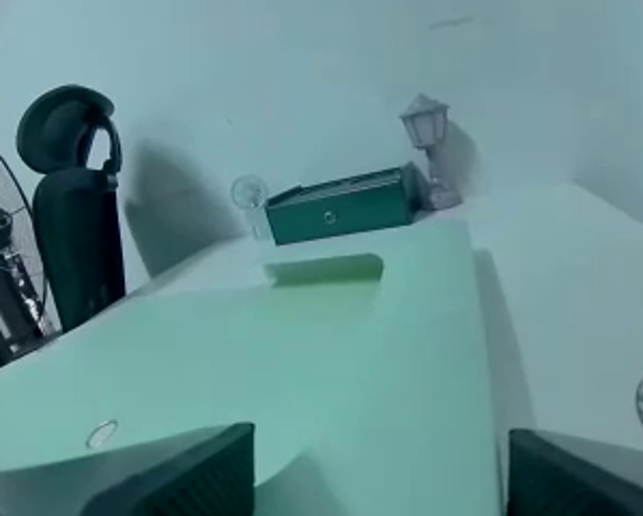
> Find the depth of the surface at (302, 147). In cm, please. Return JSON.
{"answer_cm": 62.7}
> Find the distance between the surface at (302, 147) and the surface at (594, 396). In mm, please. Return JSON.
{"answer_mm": 611}
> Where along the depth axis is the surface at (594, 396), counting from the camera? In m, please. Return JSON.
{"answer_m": 0.115}
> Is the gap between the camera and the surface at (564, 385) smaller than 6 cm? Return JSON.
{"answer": false}
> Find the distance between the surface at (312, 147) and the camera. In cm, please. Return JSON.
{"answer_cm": 61.8}
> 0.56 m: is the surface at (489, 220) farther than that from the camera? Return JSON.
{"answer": false}
